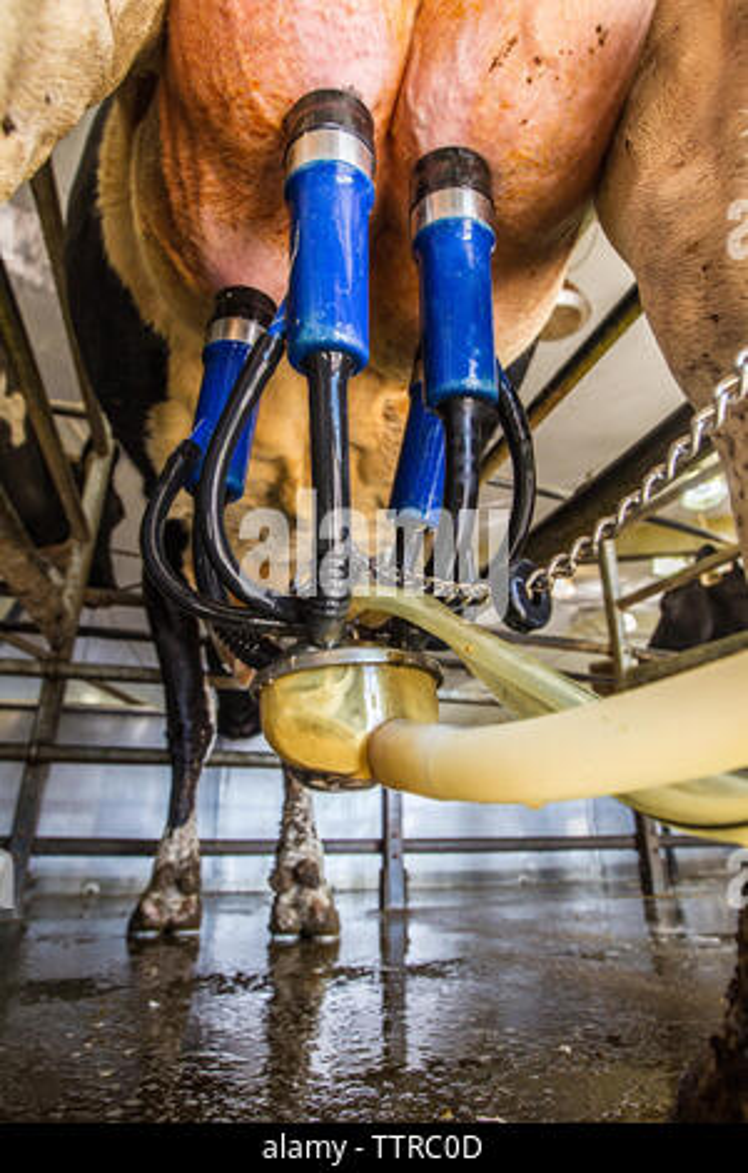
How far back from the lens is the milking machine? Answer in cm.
~43.1 cm.
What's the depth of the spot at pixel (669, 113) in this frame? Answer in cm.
~46.1 cm.
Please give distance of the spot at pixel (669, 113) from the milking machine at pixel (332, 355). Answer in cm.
~23.3 cm.
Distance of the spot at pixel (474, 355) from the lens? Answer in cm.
~45.6 cm.
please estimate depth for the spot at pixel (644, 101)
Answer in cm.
~47.3 cm.
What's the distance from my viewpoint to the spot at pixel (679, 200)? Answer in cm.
~46.1 cm.
